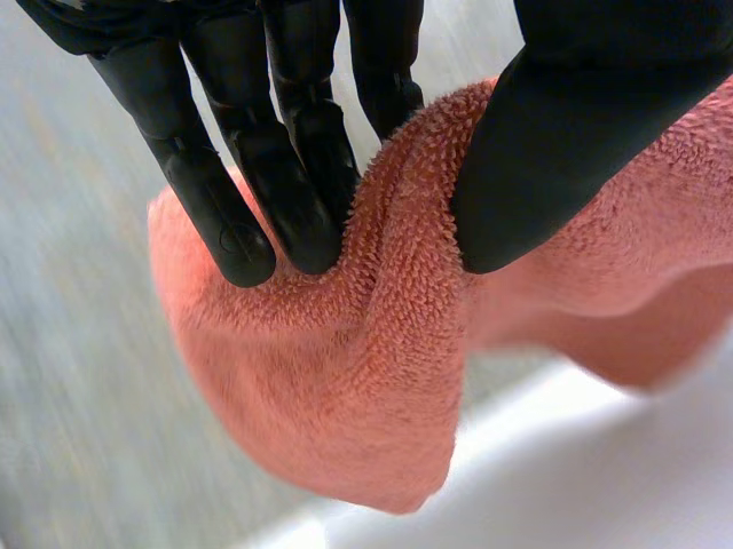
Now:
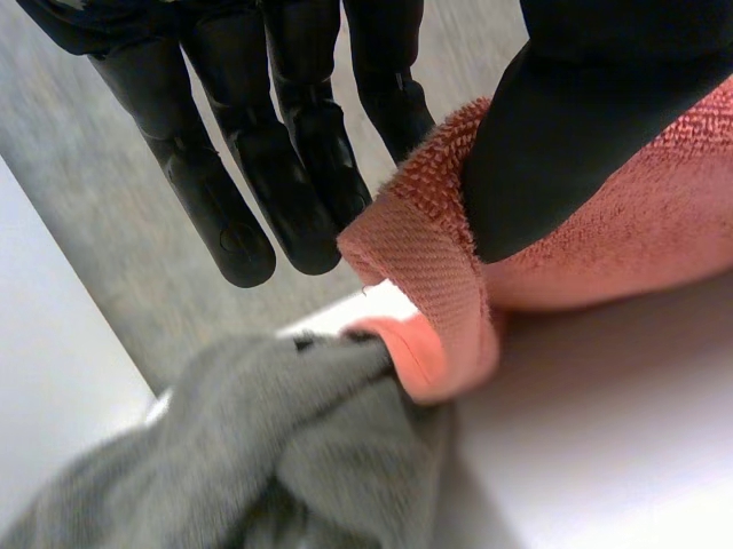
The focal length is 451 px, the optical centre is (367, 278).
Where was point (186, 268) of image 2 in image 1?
[115, 497]
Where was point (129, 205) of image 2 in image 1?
[61, 434]
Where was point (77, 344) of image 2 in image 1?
out of view
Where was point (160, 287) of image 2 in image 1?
[85, 521]
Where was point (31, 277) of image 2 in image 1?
out of view
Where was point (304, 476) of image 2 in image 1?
out of view
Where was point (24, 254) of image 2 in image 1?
out of view
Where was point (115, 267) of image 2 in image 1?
[36, 502]
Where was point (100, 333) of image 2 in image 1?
out of view
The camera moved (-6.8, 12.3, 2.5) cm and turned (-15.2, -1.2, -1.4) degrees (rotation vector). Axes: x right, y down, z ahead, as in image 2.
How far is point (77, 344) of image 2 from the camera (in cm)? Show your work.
Same point in image 1: out of view, so can't triangulate
Depth ≈ 50.3 cm
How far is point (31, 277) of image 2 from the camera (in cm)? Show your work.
Same point in image 1: out of view, so can't triangulate
Depth ≈ 48.0 cm
